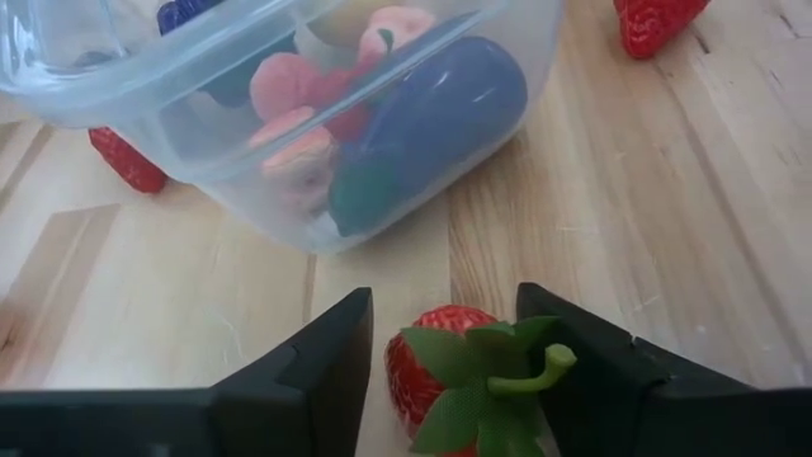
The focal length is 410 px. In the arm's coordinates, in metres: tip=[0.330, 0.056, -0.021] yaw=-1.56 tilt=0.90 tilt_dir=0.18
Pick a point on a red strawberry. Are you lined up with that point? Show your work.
Red strawberry: pixel (452, 373)
Where the gripper would land if it went straight down: (450, 308)
Gap right in the picture ≈ 0.003 m
Gap up in the picture ≈ -0.023 m
Picture right, in the arm's axes = (cos(yaw), sin(yaw)) = (cos(-1.56), sin(-1.56)) = (0.011, -1.000)
Picture up, in the arm's axes = (-sin(yaw), cos(yaw)) = (1.000, 0.011)
Move = gap right · picture right + gap up · picture up = 0.003 · (0.011, -1.000) + (-0.023) · (1.000, 0.011) = (-0.023, -0.003) m
New position = tip + move = (0.330, 0.056) + (-0.023, -0.003) = (0.307, 0.053) m
Length of the move = √((-0.023)² + (-0.003)²) = 0.023 m
Lined up (within 0.02 m)? 0.023 ≥ 0.02, so no
